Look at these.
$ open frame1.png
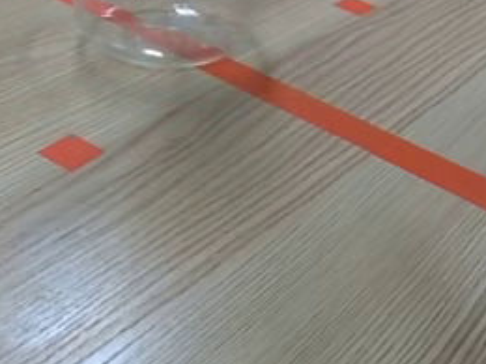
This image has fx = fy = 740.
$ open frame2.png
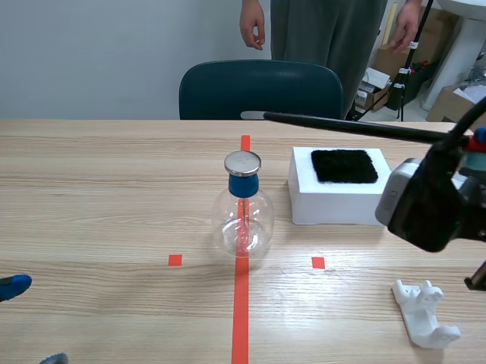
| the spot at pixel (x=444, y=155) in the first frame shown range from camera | 32.2cm. |
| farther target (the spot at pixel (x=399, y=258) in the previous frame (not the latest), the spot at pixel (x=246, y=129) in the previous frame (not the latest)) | The spot at pixel (x=246, y=129) in the previous frame (not the latest). |
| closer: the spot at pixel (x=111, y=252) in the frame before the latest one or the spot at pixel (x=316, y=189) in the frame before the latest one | The spot at pixel (x=111, y=252) in the frame before the latest one. |
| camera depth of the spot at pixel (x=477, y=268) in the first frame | 26.9cm. |
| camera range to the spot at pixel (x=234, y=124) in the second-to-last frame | 32.3cm. |
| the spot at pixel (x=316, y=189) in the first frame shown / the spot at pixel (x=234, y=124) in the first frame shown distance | 5.2cm. |
